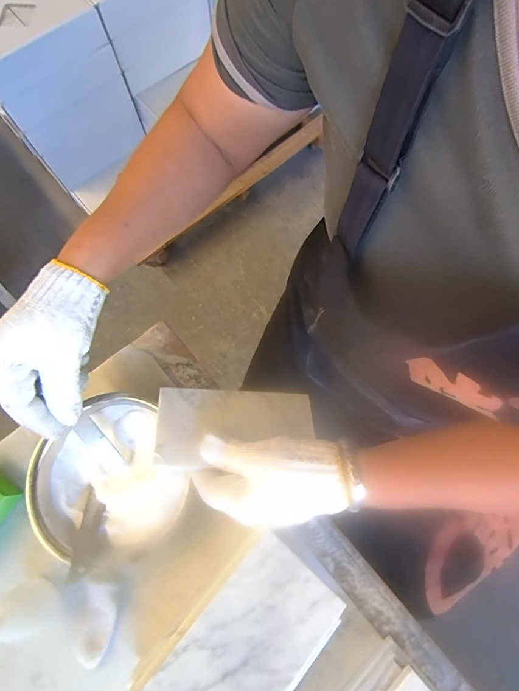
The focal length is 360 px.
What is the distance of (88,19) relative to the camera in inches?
39.82

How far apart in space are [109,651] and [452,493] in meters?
0.327

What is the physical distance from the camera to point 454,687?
0.328 meters

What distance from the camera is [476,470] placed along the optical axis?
0.844 feet

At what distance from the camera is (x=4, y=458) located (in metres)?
0.378

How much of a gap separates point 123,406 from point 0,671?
0.814 feet

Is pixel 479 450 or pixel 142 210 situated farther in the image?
pixel 142 210

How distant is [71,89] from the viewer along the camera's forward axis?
1108 millimetres

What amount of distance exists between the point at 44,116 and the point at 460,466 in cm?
140.3

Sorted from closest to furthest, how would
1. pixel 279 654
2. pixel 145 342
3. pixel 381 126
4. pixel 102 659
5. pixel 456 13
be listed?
pixel 456 13, pixel 381 126, pixel 279 654, pixel 102 659, pixel 145 342

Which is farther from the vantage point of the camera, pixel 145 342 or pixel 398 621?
pixel 145 342

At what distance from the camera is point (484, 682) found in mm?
964

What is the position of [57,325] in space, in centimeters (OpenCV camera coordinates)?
(-15.6, -1.6, 27.8)

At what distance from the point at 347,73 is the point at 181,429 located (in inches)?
11.25

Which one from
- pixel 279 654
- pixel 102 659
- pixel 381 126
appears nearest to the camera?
pixel 381 126

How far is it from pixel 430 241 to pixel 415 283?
2.8 cm

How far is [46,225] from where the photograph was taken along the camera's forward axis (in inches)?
58.97

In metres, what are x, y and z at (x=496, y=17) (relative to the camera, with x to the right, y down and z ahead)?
(0.094, -0.130, 0.144)

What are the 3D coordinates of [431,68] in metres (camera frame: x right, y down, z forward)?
(0.077, -0.123, 0.162)

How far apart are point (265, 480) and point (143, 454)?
13.8 cm

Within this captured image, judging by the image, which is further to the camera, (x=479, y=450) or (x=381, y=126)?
(x=479, y=450)

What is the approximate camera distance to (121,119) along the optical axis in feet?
4.232

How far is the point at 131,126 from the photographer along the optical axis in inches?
52.20
